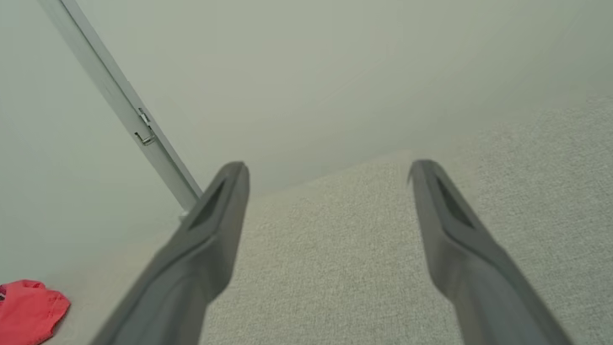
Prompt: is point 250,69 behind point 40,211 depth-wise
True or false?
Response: false

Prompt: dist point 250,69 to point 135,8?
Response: 22.6 centimetres

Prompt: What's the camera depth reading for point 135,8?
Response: 71.6 centimetres

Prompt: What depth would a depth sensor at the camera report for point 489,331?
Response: 6.9 centimetres

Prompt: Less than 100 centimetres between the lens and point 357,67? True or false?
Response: true

